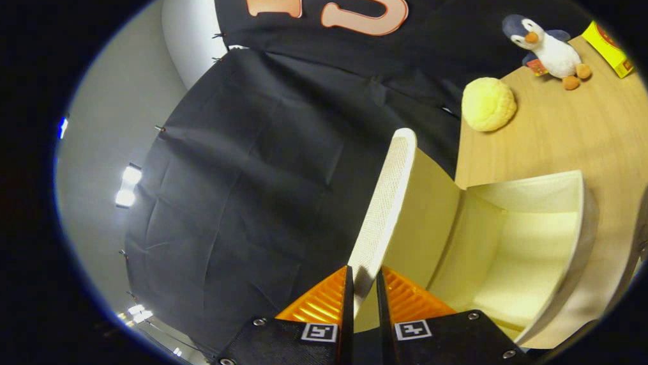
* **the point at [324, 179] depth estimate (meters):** 0.818
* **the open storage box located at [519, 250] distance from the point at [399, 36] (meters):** 0.837
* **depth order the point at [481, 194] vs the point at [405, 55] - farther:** point at [405, 55]
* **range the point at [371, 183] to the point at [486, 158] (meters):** 0.478
